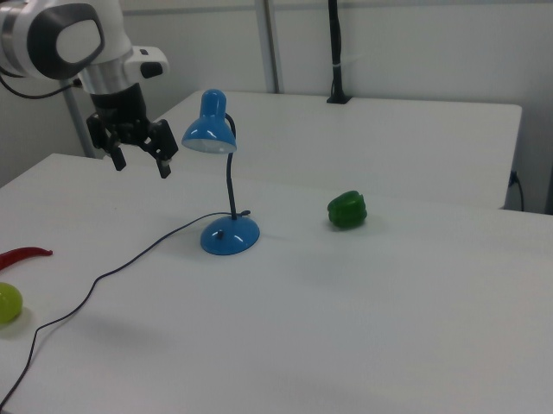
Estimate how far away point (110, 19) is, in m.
0.72
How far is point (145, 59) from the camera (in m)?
0.77
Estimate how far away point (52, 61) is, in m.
0.65
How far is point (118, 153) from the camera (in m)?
0.91
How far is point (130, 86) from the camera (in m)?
0.81
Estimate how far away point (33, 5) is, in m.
0.64
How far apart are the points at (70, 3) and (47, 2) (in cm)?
2.8
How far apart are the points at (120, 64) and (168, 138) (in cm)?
13.8
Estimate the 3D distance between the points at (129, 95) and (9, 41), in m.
0.18
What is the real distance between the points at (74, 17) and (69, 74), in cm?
7.1
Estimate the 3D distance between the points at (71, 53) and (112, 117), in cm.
15.0
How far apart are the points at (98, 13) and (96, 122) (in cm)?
20.9
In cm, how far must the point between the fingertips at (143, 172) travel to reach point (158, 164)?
5.7
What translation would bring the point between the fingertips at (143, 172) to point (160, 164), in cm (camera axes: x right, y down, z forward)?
3.8, -1.0, -4.4
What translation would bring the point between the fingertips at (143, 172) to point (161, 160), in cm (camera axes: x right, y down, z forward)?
4.0, -1.5, -4.5
